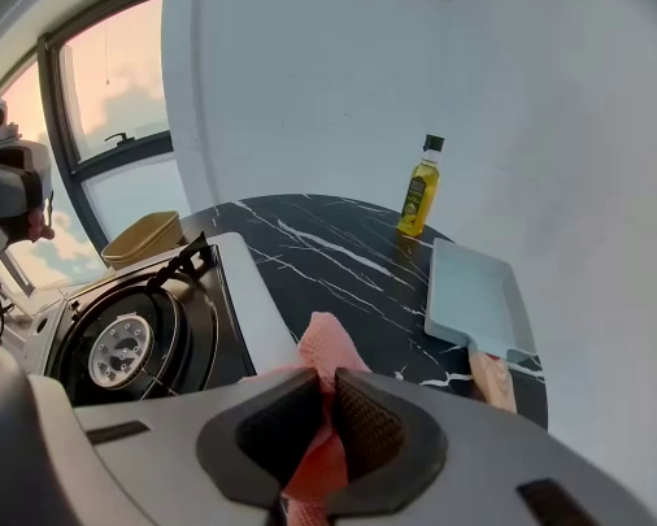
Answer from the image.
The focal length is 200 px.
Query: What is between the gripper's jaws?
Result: A pink cloth
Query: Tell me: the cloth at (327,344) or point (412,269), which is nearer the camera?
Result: the cloth at (327,344)
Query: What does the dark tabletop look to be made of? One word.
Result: Marble
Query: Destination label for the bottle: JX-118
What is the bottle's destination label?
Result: The bottle's destination label is JX-118.
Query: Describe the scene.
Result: A gripper holds a pink cloth near a gas stove and a round black table with white veins. A bottle of yellow liquid and a light blue tray are on the table. Windows on the left show a cloudy sky, and the walls are plain and pale.
